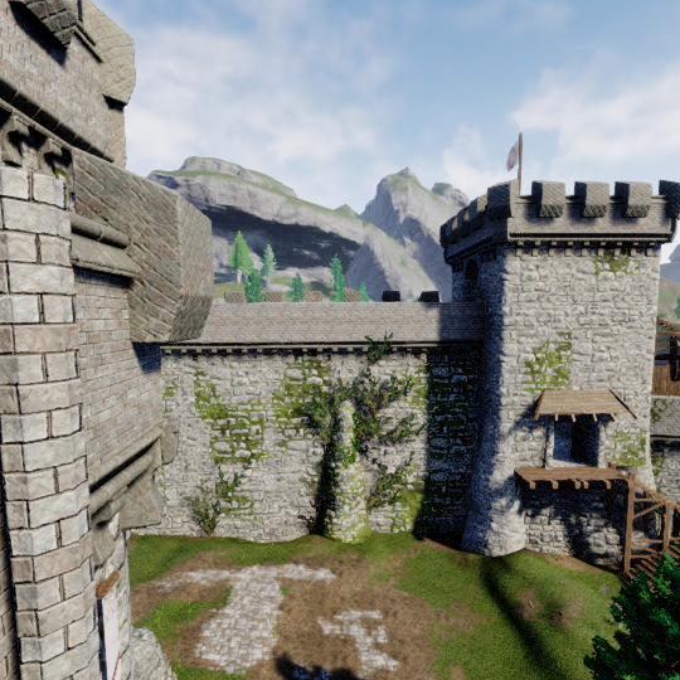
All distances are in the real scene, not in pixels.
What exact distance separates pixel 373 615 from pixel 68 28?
83.1 ft

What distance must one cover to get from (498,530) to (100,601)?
82.8 ft

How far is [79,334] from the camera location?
389 centimetres

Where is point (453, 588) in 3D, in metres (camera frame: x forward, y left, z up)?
(23.03, -6.71, -14.67)

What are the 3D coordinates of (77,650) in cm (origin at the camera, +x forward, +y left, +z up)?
(358, 240, -284)

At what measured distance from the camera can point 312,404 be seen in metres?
27.5

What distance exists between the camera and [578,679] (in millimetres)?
16297

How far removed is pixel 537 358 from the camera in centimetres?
2472

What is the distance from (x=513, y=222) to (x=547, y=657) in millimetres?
22136

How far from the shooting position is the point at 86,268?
13.0 ft

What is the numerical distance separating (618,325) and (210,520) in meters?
29.4

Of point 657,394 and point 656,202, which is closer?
point 656,202

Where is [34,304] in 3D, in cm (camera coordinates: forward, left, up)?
(333, 250, 28)

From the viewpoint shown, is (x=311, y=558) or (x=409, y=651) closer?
(x=409, y=651)

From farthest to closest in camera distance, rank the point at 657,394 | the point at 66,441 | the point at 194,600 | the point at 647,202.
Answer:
the point at 657,394
the point at 647,202
the point at 194,600
the point at 66,441

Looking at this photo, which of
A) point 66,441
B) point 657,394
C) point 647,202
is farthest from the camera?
point 657,394

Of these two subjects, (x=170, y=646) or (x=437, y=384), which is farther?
(x=437, y=384)

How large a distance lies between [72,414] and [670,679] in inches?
469

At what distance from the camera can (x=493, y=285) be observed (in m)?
25.6

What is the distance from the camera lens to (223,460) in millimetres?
27470

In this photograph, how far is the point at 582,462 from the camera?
2583 cm

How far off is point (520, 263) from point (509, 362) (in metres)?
5.95

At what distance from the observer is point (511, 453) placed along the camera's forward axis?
24982mm
